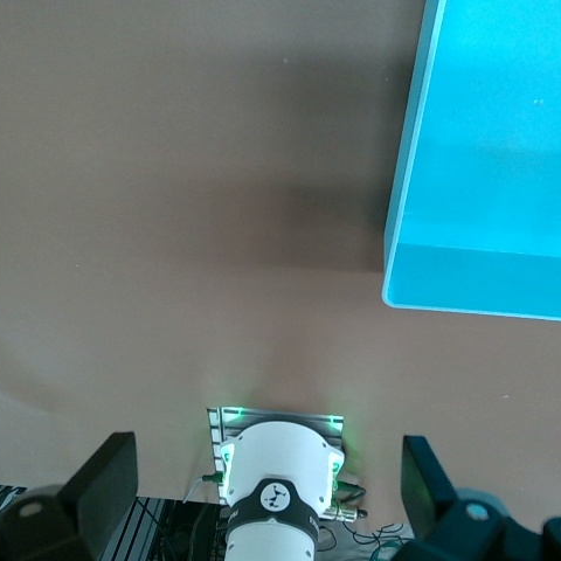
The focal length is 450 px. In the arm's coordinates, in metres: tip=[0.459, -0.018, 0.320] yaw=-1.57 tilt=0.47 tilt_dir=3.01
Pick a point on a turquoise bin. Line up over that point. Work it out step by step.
Turquoise bin: pixel (532, 207)
Where the gripper would land: (309, 161)
Gap right in the image ≈ 0.220 m
Gap up in the image ≈ -0.042 m
Image right, in the arm's axes = (cos(yaw), sin(yaw)) = (cos(-1.57), sin(-1.57)) = (0.001, -1.000)
Image up, in the arm's axes = (-sin(yaw), cos(yaw)) = (1.000, 0.001)
Move = gap right * image right + gap up * image up = 0.220 * (0.001, -1.000) + (-0.042) * (1.000, 0.001) = (-0.042, -0.220) m
New position = tip + move = (0.459, -0.018) + (-0.042, -0.220) = (0.417, -0.238) m
Distance to move = sqrt((-0.042)^2 + (-0.220)^2) = 0.224 m
Already lined up (within 0.02 m)? 0.224 >= 0.02, so no
